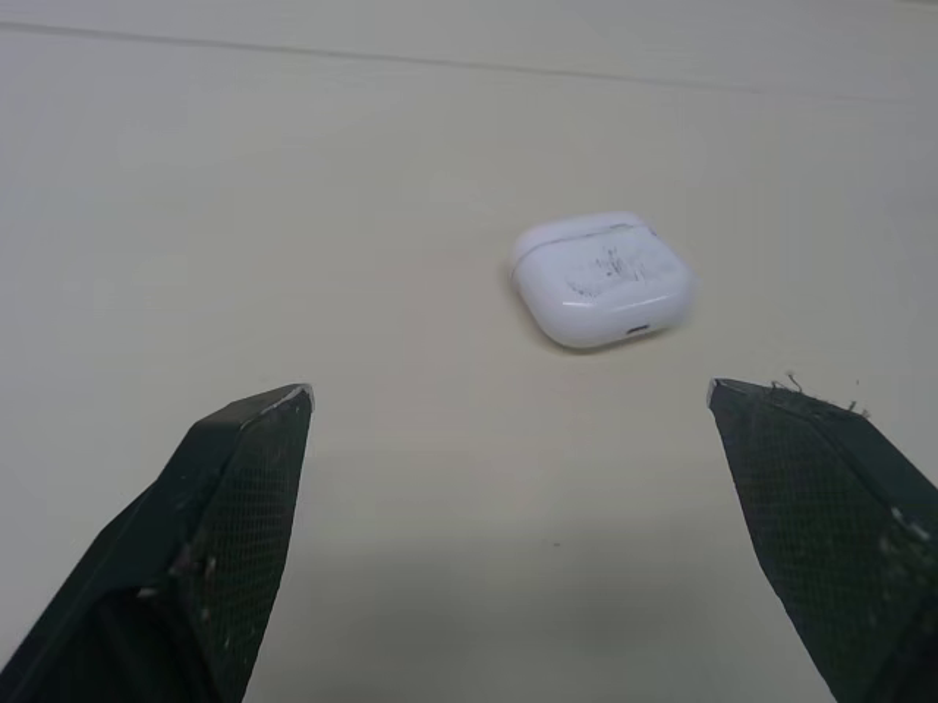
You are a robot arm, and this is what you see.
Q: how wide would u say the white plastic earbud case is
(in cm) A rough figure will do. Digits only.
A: 5
